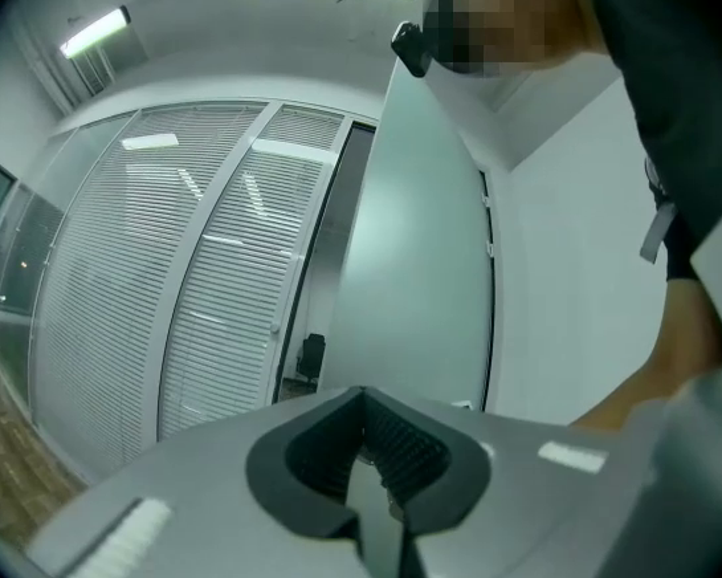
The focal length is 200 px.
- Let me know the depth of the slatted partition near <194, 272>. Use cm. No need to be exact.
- Looks like 60 cm.
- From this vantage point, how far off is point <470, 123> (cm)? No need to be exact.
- About 123 cm.
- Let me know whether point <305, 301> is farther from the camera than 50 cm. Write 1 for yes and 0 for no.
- 1
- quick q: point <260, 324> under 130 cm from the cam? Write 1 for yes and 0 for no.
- 1
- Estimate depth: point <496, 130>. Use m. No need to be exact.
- The camera is 1.33 m from point <496, 130>.
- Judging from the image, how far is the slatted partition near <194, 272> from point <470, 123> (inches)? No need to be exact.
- I'd say 82 in.
